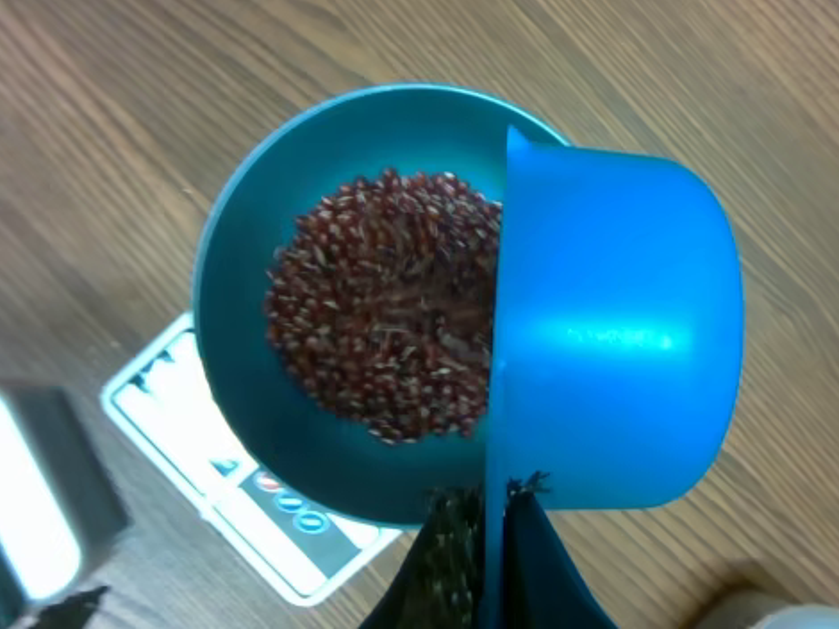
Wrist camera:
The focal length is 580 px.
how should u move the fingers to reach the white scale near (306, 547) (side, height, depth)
left 10.0 cm, down 16.2 cm, forward 14.2 cm
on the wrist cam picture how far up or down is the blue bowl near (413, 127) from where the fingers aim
up 3.8 cm
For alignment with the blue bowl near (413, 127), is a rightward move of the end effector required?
no
